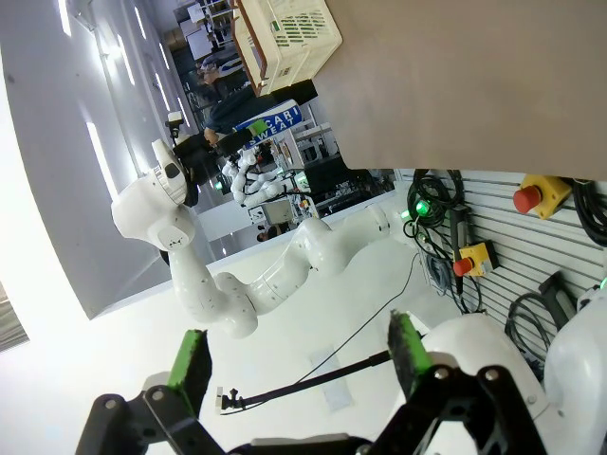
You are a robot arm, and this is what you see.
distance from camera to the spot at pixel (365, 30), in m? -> 0.611 meters
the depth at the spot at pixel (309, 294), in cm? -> 199.7 centimeters
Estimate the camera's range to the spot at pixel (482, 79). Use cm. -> 38.3 centimeters
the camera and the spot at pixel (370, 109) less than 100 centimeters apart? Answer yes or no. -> yes
